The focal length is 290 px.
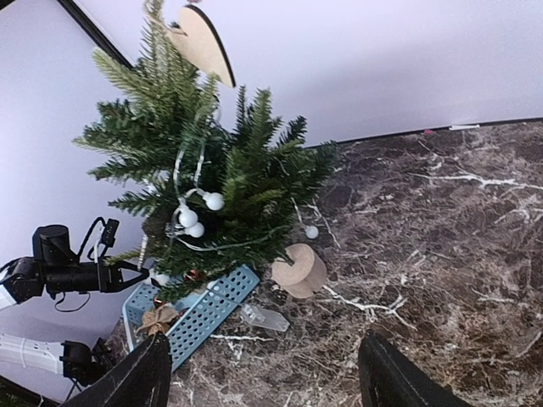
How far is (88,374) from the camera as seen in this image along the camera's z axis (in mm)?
493

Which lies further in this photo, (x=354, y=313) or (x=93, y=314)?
(x=93, y=314)

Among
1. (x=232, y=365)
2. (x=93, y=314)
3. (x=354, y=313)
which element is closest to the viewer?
(x=354, y=313)

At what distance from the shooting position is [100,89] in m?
0.76

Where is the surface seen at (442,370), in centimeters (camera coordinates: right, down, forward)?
(20.6, 19.3, 25.4)

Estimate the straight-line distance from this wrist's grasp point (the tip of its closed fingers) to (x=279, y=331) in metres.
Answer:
0.37

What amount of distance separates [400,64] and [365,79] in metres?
0.08

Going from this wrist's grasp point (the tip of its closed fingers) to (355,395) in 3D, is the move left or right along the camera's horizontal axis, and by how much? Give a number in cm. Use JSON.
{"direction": "right", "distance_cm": 11.4}

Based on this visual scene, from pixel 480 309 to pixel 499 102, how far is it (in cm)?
39.5

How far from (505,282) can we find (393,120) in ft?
1.38

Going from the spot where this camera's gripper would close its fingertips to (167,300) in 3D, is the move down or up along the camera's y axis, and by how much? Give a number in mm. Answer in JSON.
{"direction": "down", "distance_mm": 61}

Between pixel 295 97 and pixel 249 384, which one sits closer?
pixel 249 384

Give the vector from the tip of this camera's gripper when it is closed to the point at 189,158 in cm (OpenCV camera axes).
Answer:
(-6.5, -9.2, 15.4)

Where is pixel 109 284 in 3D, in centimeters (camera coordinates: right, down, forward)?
(-28.4, 14.7, 46.8)

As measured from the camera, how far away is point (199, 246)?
0.27 m

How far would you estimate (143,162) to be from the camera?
0.27 meters

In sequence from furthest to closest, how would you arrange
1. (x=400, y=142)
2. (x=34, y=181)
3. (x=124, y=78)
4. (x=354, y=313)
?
1. (x=34, y=181)
2. (x=400, y=142)
3. (x=354, y=313)
4. (x=124, y=78)

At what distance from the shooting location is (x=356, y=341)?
1.142 ft

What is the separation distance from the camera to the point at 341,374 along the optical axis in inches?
12.86

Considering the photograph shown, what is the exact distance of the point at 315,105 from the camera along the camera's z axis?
0.66 meters

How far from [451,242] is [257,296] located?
1.117 feet

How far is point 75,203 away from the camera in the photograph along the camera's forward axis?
2.359ft

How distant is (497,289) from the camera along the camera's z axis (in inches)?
10.57

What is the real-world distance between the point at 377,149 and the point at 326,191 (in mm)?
144

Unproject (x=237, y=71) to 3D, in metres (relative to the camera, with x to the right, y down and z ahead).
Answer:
(-0.064, -0.331, 0.674)

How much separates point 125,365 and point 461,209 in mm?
457

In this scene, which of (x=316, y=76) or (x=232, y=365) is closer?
(x=232, y=365)
